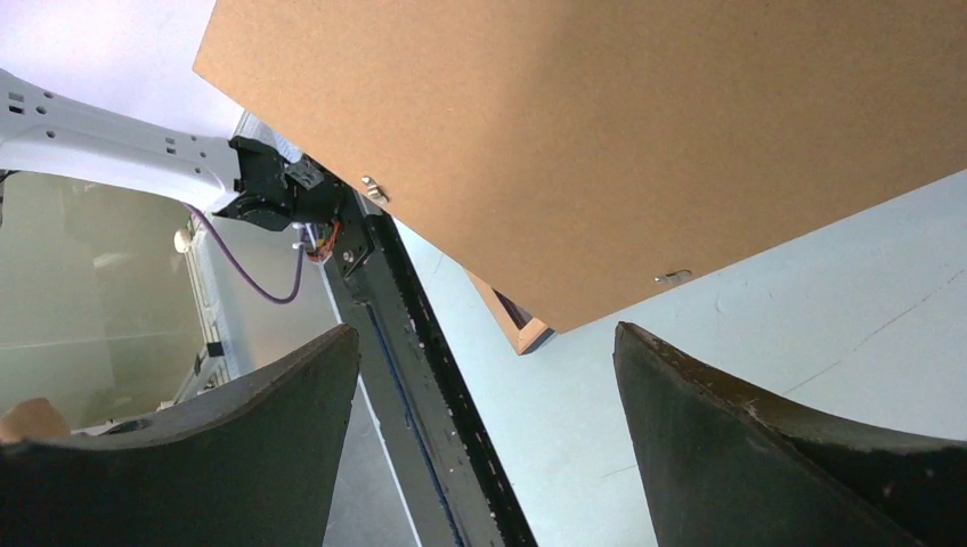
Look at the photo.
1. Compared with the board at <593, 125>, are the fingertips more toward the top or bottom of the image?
bottom
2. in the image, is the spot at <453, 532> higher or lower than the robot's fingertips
lower
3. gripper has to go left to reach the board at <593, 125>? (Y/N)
N
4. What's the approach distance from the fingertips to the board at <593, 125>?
13.8 centimetres
